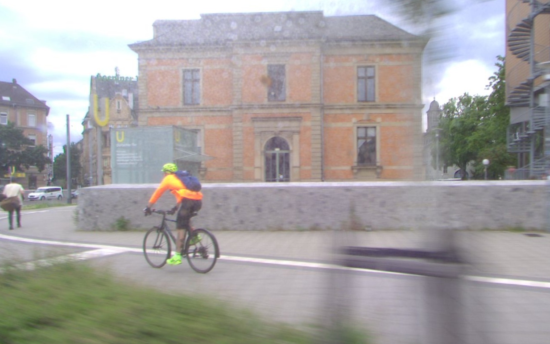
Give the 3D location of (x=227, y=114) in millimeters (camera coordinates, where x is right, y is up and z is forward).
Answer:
(-3298, 3889, 31490)

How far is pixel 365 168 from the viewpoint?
98.2 feet

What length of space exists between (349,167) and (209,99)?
35.6 ft

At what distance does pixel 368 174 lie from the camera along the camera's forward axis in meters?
30.0

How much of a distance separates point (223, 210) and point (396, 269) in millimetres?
7395

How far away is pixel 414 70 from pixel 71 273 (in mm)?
4575

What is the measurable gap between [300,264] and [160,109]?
2650cm

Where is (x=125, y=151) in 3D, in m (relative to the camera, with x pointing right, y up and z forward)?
(-7.51, 0.96, 23.07)

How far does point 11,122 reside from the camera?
73.8m

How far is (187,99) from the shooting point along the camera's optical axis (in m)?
32.6

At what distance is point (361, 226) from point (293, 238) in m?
2.24

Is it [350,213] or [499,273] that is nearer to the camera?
[499,273]

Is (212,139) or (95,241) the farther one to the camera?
(212,139)

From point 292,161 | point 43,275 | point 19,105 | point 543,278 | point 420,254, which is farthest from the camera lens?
point 19,105

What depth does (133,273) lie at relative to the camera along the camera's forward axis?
293 inches

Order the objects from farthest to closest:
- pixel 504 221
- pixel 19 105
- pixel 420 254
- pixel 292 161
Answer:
1. pixel 19 105
2. pixel 292 161
3. pixel 504 221
4. pixel 420 254

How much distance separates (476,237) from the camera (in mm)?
10252

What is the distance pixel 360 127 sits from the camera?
30349 millimetres

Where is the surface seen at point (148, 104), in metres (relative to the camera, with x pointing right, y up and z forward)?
(-8.91, 4.56, 32.35)

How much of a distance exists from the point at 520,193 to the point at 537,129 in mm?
16226

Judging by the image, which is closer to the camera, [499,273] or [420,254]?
[499,273]

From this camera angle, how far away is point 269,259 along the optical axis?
27.2ft

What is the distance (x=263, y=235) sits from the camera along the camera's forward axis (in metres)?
11.7
